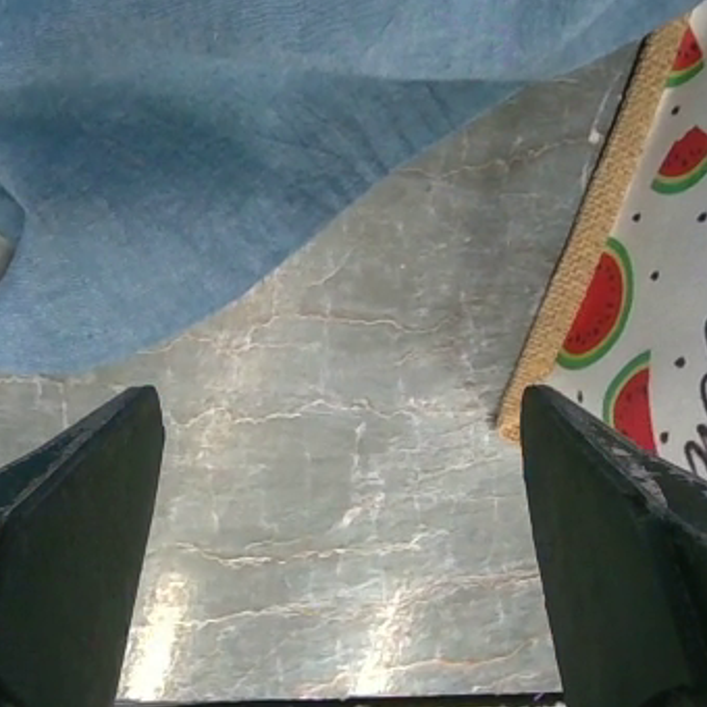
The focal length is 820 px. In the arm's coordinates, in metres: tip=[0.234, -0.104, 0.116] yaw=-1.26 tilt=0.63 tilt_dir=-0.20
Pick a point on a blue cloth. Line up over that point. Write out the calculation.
Blue cloth: pixel (254, 28)
Going straight down, the gripper lands at: (244, 281)
Offset right in the picture ~ 0.001 m
Offset up in the picture ~ 0.064 m
Picture right, in the arm's axes = (cos(yaw), sin(yaw)) = (cos(-1.26), sin(-1.26)) = (0.306, -0.952)
Picture up, in the arm's axes = (-sin(yaw), cos(yaw)) = (0.952, 0.306)
Move = offset right * picture right + offset up * picture up = 0.001 * (0.306, -0.952) + 0.064 * (0.952, 0.306) = (0.061, 0.019) m
Goal = tip + move = (0.234, -0.104) + (0.061, 0.019) = (0.295, -0.085) m
Distance to move = sqrt(0.061**2 + 0.019**2) = 0.064 m
Lined up already (within 0.02 m)? 0.064 >= 0.02, so no
